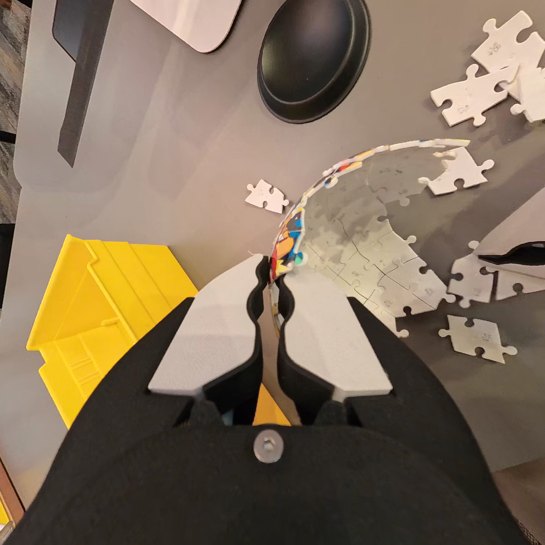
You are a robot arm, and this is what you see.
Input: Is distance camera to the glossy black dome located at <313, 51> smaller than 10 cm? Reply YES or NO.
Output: NO
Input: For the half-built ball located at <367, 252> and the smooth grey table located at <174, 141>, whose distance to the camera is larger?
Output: smooth grey table
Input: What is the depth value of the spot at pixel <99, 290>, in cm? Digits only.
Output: 29.4
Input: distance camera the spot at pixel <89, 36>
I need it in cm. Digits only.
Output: 31.0
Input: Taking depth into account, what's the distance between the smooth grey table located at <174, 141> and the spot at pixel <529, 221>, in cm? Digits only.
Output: 30.3
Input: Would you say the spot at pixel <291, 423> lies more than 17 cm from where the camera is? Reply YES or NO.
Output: YES
